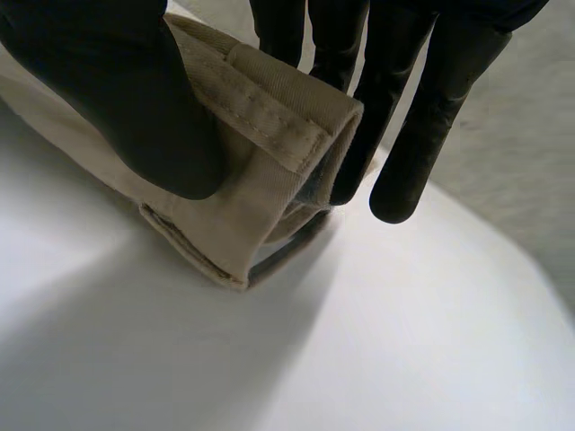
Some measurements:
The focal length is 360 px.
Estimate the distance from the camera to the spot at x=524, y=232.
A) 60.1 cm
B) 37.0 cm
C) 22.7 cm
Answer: A
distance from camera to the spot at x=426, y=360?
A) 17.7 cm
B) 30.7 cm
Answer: B
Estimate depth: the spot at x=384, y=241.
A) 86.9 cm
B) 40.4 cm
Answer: B
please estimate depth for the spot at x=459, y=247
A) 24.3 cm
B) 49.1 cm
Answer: B
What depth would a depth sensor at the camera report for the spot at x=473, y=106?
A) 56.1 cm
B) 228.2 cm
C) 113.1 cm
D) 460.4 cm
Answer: A
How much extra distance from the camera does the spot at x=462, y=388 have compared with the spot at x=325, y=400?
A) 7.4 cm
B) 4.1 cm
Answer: A
